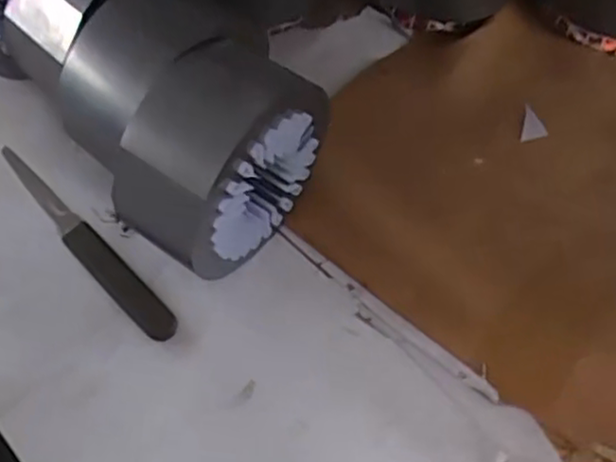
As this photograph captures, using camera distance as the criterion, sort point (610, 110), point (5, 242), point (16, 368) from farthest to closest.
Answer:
1. point (610, 110)
2. point (5, 242)
3. point (16, 368)

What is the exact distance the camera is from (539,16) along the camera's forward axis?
686 mm

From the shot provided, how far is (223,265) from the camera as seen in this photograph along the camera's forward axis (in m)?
0.493

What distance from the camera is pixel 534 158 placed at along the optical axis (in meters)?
0.615

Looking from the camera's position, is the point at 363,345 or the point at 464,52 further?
the point at 464,52

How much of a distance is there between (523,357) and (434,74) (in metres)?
0.293

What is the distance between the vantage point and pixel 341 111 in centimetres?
65.6

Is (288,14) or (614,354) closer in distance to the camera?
(614,354)

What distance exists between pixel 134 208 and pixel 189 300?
3.53 inches

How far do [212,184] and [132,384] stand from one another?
15.6 cm

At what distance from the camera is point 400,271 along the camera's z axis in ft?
1.778

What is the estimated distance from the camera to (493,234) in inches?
22.29

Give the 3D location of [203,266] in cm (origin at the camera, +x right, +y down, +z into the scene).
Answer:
(-7.1, 2.4, 47.8)

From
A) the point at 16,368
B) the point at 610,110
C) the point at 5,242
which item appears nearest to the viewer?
the point at 16,368

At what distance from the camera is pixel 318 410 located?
18.81 inches

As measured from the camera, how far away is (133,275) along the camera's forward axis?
517 millimetres

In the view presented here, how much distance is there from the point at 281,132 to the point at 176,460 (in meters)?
0.223

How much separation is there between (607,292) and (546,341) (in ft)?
0.213

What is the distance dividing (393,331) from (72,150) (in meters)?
0.287

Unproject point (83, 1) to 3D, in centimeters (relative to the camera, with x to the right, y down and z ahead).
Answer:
(-15.0, -15.4, 46.5)

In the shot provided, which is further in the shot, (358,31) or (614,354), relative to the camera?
(358,31)

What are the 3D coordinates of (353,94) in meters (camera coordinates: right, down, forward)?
(0.041, -0.126, 0.661)

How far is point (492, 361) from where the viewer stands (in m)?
0.507
